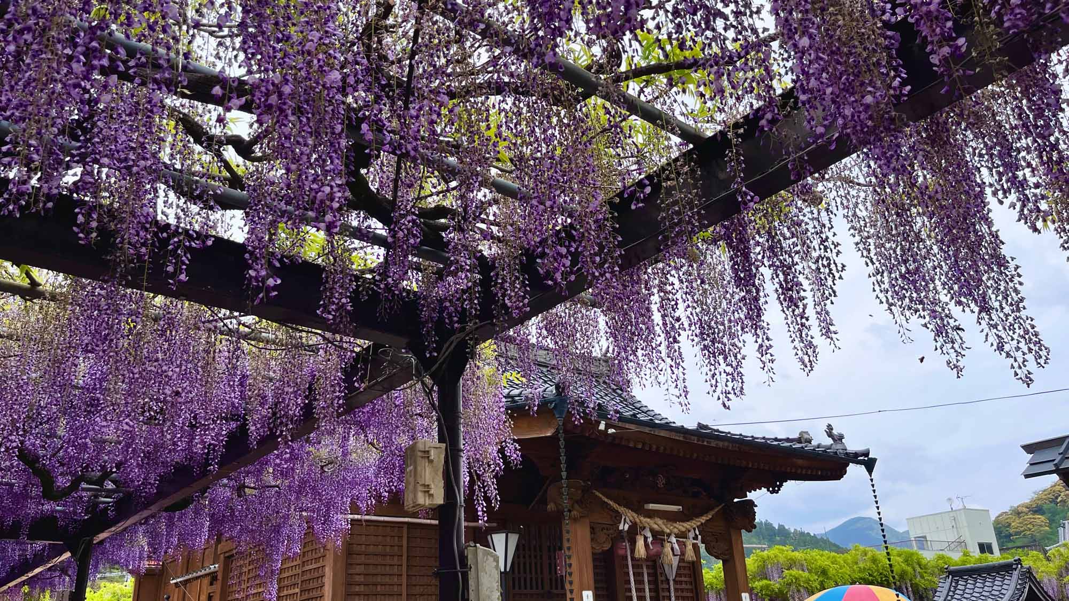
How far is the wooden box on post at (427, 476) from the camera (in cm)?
343.0
